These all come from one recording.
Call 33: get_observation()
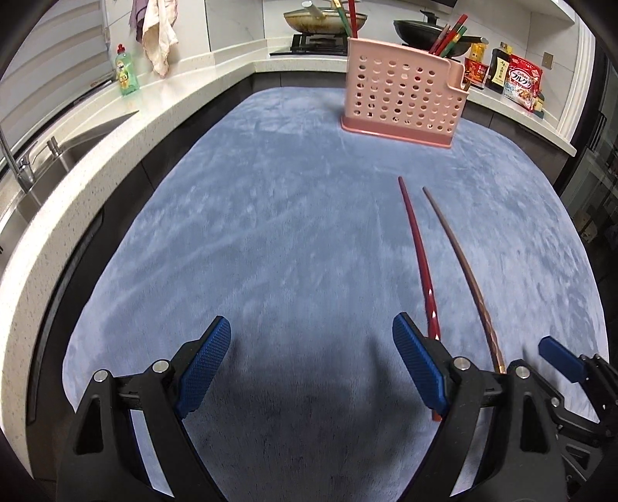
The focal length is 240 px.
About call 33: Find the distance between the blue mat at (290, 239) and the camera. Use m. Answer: 0.196 m
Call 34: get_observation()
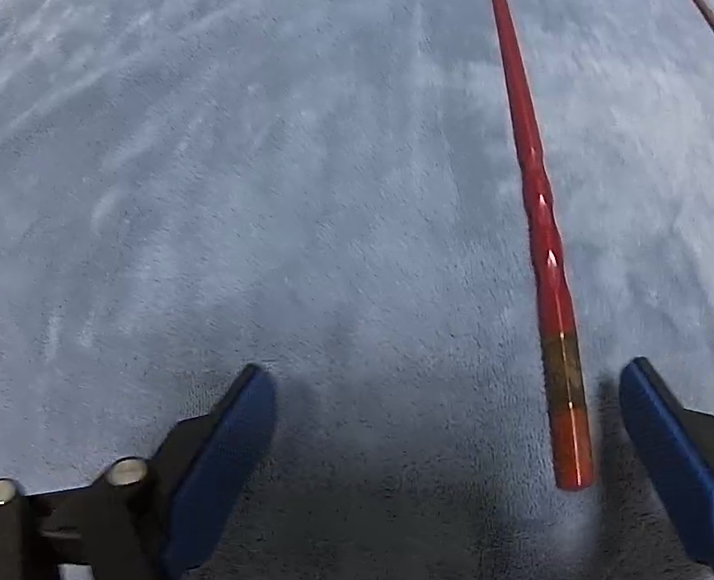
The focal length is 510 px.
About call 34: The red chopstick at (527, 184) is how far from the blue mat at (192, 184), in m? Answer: 0.102 m
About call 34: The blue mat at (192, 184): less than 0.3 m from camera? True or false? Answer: true
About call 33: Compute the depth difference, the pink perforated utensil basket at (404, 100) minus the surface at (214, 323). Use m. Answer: 0.156 m
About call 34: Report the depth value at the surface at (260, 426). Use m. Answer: 0.111 m
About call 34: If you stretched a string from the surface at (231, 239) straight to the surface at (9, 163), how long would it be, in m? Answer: 0.106 m
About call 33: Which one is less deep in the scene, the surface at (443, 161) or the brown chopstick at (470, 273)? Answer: the brown chopstick at (470, 273)
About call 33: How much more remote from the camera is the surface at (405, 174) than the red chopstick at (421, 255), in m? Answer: 0.071 m
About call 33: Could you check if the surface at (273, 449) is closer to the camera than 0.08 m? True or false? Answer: false
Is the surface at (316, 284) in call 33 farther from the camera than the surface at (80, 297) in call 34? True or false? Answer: true
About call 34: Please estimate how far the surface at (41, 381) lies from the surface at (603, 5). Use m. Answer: 0.261 m
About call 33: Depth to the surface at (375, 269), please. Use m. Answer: 0.180 m
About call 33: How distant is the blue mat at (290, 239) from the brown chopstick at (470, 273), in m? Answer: 0.163 m
